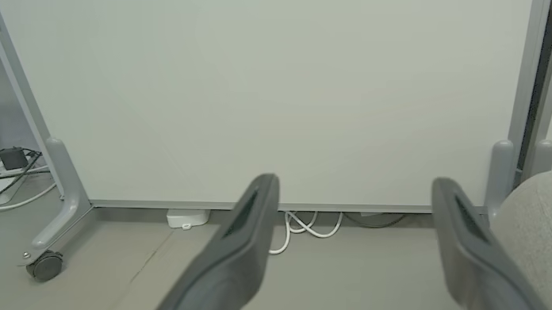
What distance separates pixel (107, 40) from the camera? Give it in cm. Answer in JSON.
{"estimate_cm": 79.8}
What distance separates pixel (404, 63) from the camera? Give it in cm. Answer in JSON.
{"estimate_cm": 66.8}
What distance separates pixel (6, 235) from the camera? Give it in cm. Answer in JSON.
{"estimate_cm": 107.7}
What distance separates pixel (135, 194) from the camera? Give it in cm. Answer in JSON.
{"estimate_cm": 97.9}
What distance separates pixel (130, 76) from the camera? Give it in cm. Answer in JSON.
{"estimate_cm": 82.3}
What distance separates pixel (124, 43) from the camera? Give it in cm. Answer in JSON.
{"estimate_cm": 79.2}
